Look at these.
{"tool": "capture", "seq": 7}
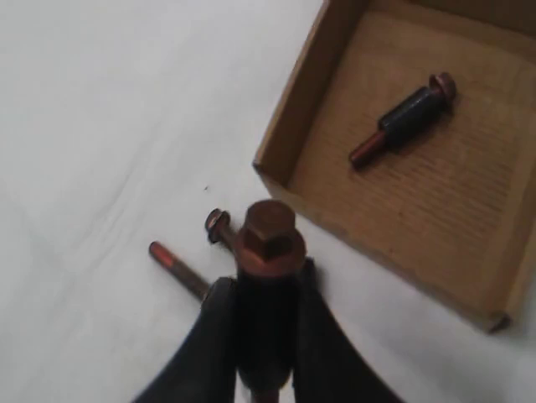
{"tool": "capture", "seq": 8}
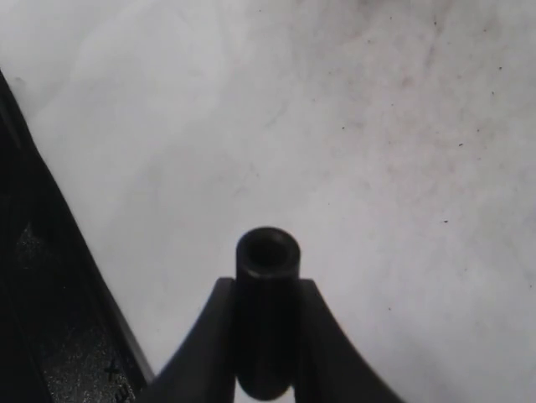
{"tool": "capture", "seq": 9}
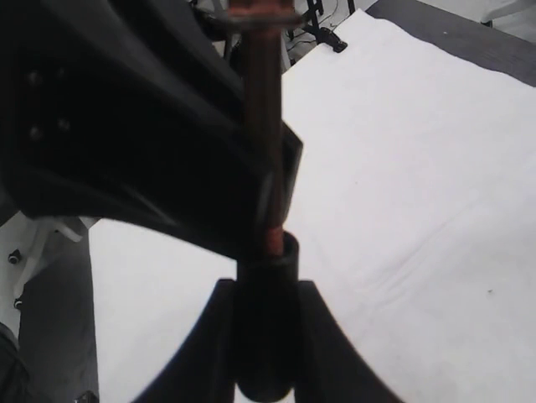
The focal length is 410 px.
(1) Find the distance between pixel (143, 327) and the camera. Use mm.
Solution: Measured from the camera, pixel (143, 327) is 419 mm away.
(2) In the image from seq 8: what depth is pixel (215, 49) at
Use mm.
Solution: Relative to the camera, pixel (215, 49) sits at a depth of 274 mm.
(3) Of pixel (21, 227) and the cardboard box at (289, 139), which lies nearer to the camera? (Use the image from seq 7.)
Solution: Comparing pixel (21, 227) and the cardboard box at (289, 139), the smaller distance from the camera belongs to the cardboard box at (289, 139).
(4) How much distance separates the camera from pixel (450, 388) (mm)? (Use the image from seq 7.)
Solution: The scene depth at pixel (450, 388) is 202 mm.
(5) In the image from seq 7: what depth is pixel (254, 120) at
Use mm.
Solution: Pixel (254, 120) has a depth from the camera of 296 mm.
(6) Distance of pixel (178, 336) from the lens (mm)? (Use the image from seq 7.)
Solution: From where the picture was taken, pixel (178, 336) is about 263 mm away.
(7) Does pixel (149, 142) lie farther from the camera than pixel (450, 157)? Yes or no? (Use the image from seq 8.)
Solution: Yes
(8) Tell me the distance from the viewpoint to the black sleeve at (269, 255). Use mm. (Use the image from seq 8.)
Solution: Relative to the camera, the black sleeve at (269, 255) sits at a depth of 104 mm.
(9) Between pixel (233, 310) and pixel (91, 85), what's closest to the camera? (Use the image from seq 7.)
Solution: Of pixel (233, 310) and pixel (91, 85), the shallower in depth is pixel (233, 310).
